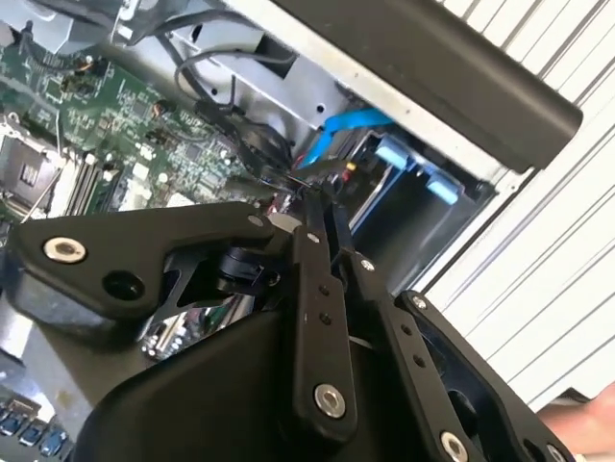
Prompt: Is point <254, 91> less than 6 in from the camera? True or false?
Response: false

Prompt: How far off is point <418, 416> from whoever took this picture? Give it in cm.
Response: approximately 7.2 cm

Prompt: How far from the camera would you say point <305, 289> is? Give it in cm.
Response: approximately 9.3 cm

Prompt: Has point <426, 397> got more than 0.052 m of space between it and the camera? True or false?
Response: true

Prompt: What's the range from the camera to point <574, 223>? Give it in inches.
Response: approximately 13.5 in

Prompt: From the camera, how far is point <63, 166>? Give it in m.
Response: approximately 0.369 m

